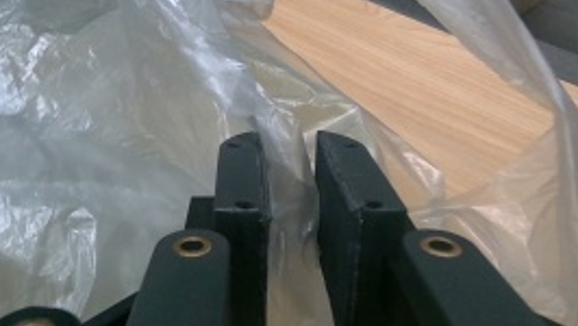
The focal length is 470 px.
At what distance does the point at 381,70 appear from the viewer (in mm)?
412

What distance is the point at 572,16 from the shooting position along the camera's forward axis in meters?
1.64

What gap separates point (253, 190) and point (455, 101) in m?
0.34

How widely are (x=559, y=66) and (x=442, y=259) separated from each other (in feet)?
5.29

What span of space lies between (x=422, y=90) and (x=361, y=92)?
50mm

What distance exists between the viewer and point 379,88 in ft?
1.29

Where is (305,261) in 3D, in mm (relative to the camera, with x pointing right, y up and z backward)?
(3, -21, -105)

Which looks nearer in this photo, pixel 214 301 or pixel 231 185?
pixel 214 301

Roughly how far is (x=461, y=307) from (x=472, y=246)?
1.5 centimetres

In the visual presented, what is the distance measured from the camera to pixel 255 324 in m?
0.08

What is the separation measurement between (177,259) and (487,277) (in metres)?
0.04

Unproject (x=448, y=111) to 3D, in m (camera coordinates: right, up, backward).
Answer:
(0.122, 0.040, -0.375)

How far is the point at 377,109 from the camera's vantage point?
0.38m

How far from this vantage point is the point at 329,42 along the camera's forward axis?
0.44 metres

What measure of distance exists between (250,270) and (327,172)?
1.09 inches

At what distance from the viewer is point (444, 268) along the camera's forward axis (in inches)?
2.69

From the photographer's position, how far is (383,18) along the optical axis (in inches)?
18.74

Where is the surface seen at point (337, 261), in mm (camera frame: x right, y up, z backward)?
(8, -18, -87)

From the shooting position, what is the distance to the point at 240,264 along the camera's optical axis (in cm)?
7.7
